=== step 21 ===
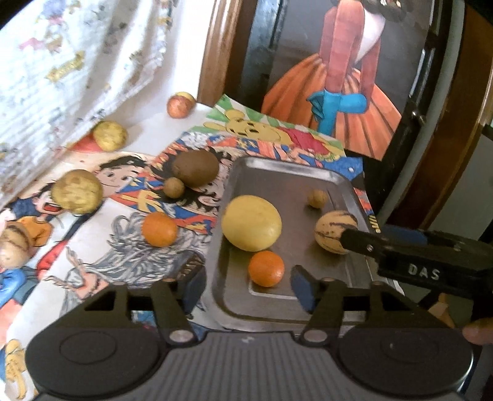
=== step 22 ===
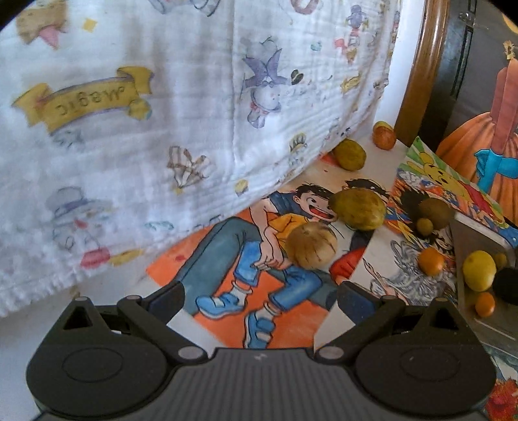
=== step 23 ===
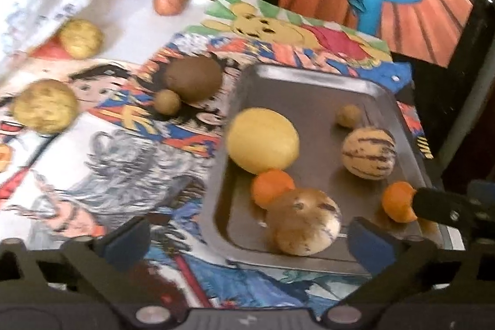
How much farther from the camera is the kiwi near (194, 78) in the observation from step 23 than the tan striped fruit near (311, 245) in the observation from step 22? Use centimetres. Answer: 12.6 centimetres
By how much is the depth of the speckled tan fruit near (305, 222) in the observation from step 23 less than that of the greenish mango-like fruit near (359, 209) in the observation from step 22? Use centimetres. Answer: 6.3 centimetres
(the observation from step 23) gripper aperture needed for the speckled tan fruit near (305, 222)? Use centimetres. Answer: ~5.1 centimetres
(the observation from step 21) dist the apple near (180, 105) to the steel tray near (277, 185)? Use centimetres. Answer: ~33.7 centimetres
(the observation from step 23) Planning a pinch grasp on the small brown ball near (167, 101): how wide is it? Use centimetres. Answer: ~2.9 centimetres
